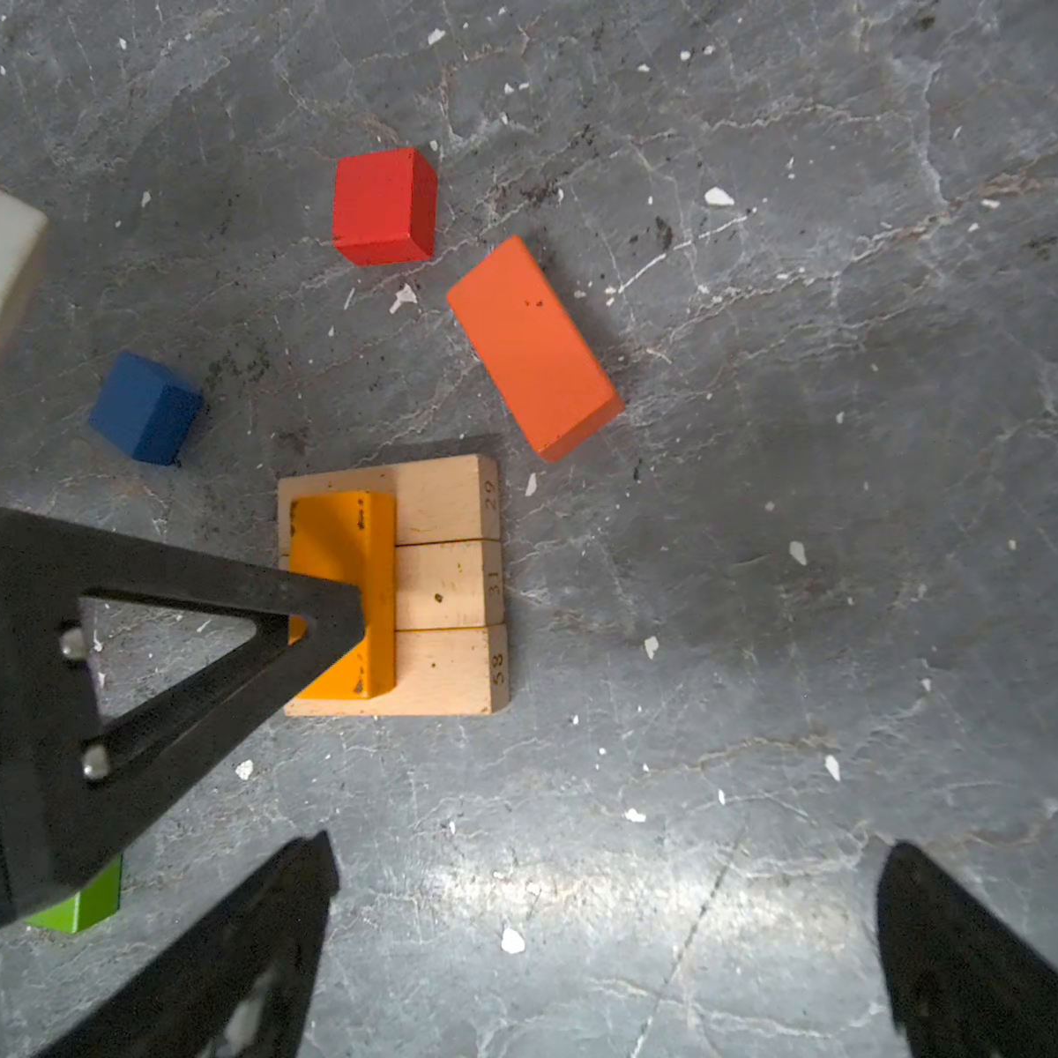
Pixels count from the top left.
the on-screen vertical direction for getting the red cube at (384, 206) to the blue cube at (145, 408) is down
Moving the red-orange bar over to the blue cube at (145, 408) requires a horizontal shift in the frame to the left.
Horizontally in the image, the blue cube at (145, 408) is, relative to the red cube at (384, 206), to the left.
